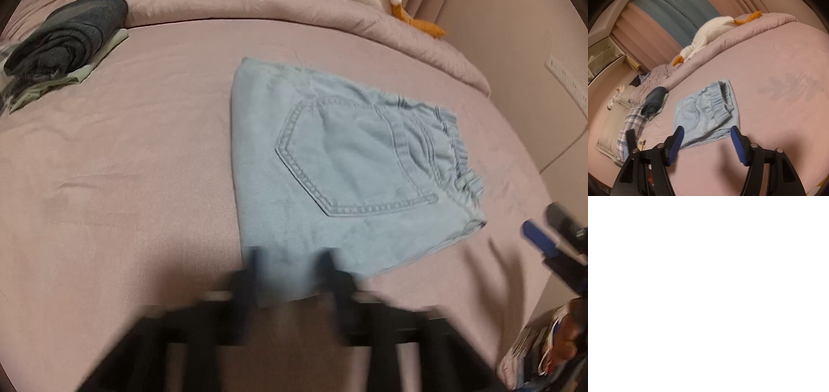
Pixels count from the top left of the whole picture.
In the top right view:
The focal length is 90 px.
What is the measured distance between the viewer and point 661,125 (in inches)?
15.76

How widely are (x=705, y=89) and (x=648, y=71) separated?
4.751 feet

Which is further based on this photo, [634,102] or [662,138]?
[634,102]

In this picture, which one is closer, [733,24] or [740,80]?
[740,80]

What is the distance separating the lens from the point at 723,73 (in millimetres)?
320

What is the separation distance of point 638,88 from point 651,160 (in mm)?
1069

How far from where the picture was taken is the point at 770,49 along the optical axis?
230 mm

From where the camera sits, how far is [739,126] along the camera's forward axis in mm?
158

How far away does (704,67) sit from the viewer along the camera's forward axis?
19.48 inches

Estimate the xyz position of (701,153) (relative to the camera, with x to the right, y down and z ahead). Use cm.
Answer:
(-1.5, 10.7, 17.8)

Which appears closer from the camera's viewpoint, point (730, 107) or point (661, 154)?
point (661, 154)

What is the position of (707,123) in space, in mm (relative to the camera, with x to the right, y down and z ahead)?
(-2, 42, 185)

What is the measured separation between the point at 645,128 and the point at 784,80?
2.622ft

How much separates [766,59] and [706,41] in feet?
1.608

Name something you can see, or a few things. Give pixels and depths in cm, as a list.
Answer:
- compact folded rectangle mid-bed [776,75]: 16.6 cm

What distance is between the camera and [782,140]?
0.095 m

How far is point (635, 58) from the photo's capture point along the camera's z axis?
1.008m

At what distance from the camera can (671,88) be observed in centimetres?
64.5
